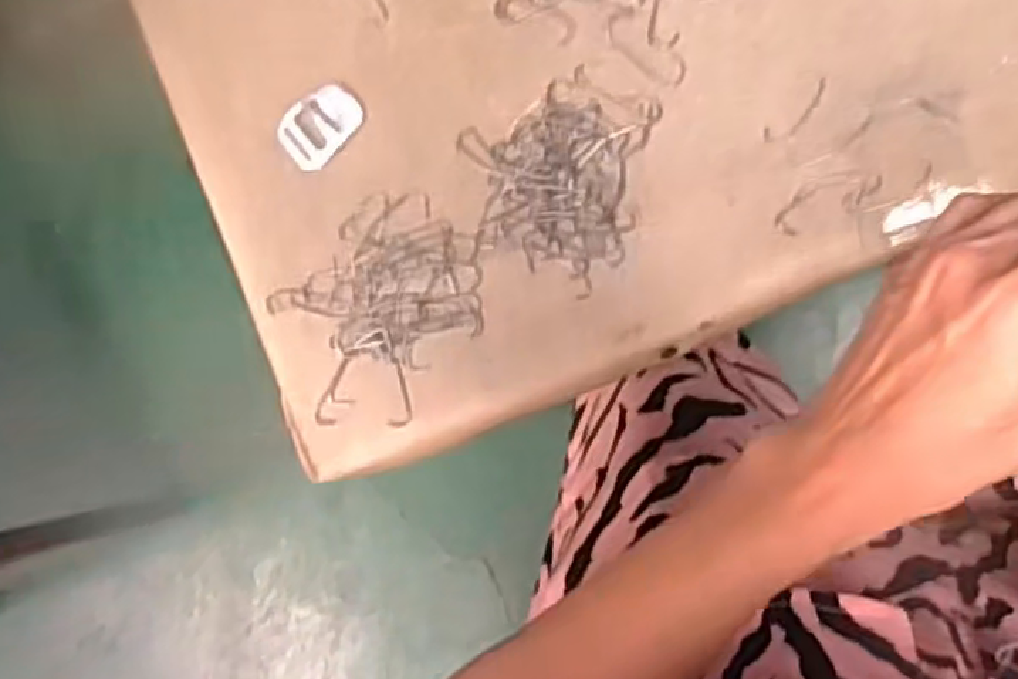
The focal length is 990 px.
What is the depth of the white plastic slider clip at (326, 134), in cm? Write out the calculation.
Opposite edges: (352, 93), (288, 157)
Physical span: about 4.2 cm
Apparent span = sqrt((352 - 288)^2 + (157 - 93)^2) = 91 px
Depth = focal length * physical span / apparent span = 990 * 4.2 / 91 = 45.7 cm
